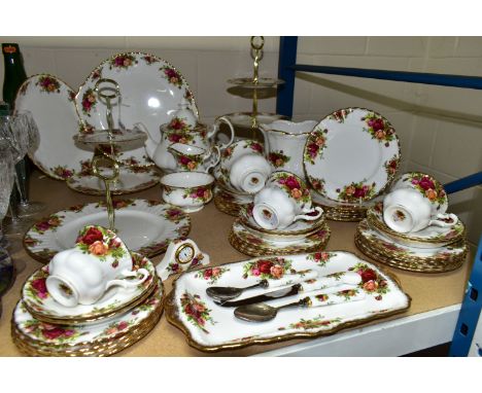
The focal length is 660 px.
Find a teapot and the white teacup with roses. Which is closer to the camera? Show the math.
Teapot: pixel (182, 135), depth ≈ 110.3 cm
White teacup with roses: pixel (92, 268), depth ≈ 70.8 cm
Comparison: 70.8 < 110.3
Answer: white teacup with roses
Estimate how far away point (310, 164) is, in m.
1.09
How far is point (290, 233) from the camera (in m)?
0.89
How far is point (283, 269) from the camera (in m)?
0.83
